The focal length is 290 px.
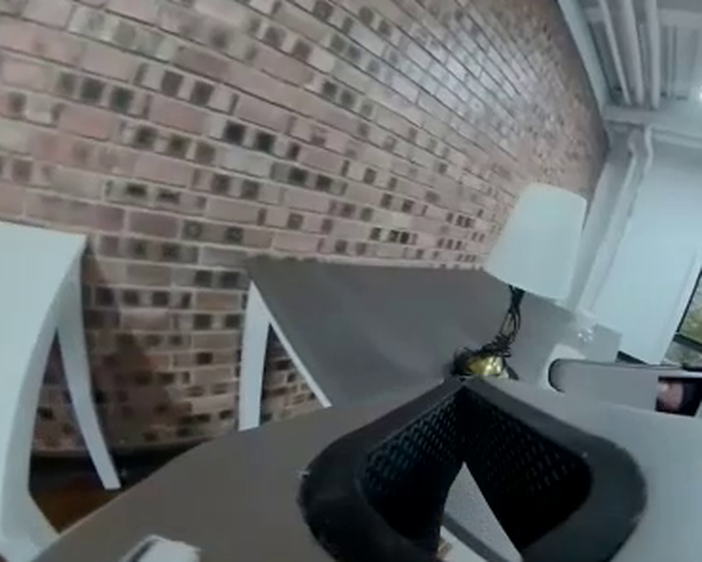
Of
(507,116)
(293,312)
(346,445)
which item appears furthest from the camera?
(507,116)

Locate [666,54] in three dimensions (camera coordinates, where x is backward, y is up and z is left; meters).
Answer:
(-0.871, 1.786, -2.390)

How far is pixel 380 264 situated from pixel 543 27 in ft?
4.85

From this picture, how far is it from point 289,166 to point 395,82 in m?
0.41

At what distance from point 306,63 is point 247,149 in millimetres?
256

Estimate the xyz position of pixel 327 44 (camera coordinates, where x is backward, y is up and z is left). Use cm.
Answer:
(-60.6, 59.0, 10.4)

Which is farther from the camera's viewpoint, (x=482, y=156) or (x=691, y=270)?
(x=691, y=270)

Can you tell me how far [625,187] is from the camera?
1882 mm

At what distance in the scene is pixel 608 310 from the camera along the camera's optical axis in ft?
7.27

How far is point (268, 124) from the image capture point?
65.7 centimetres

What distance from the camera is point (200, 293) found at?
77.1 cm

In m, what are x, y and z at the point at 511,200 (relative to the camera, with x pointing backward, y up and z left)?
(-1.357, 0.435, -0.869)

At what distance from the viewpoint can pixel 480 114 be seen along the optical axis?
0.96 m

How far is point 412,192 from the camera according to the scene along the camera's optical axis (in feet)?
3.22

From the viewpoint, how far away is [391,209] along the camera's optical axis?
3.176 feet

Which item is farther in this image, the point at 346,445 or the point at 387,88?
the point at 387,88

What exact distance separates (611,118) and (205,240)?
3.07 metres

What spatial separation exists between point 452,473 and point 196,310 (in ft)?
2.69

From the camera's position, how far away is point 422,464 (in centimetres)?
8.7

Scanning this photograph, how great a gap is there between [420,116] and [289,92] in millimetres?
446

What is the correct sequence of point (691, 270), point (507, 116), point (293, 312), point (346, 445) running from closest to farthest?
point (346, 445) → point (293, 312) → point (507, 116) → point (691, 270)

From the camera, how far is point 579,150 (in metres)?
1.62

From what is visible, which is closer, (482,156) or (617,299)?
(482,156)
